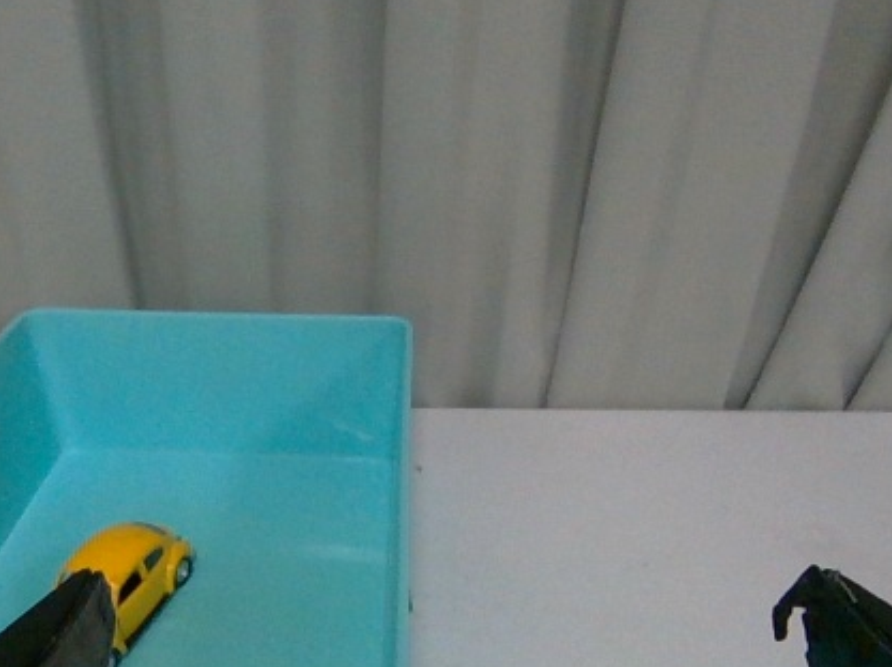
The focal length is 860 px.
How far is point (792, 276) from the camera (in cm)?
52.5
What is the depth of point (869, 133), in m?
0.478
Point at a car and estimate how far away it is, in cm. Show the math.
Position in the image: (144, 561)
Edge pixels: (75, 550), (154, 612)
Apparent span = √((154 − 75)² + (612 − 550)²) = 100 px
Actual span ≈ 4.9 cm
Distance from the camera = focal length × actual span / apparent span = 860 × 4.9 / 100 = 42.1 cm
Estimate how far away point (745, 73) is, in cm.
44.0
